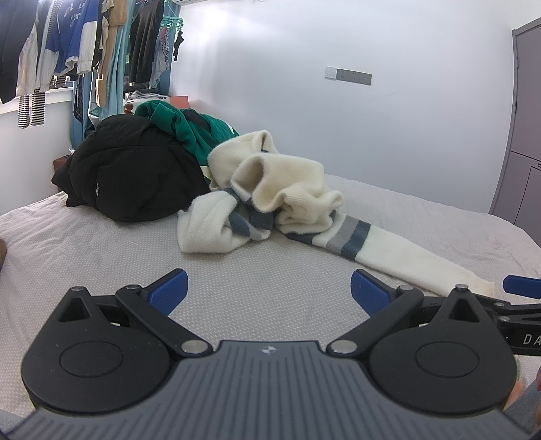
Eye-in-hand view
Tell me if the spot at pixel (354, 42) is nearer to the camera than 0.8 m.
no
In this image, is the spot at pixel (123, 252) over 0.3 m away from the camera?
yes
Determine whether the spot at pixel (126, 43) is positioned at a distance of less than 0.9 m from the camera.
no
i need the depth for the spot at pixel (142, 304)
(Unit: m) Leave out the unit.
0.08
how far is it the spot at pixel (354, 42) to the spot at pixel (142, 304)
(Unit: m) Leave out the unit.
2.06
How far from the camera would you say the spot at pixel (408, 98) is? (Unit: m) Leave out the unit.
1.54
